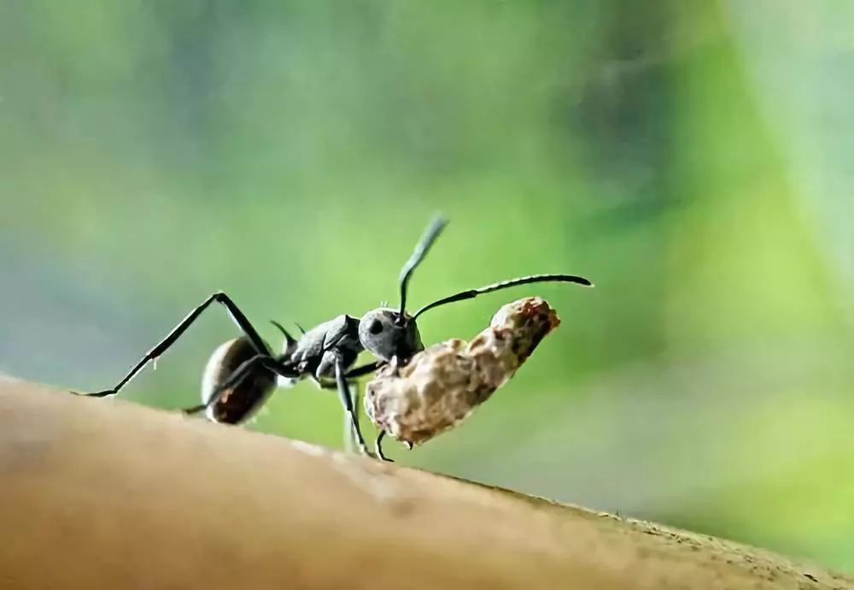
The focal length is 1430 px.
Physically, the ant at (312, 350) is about 1.7 cm in length.
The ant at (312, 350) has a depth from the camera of 5.0 cm.
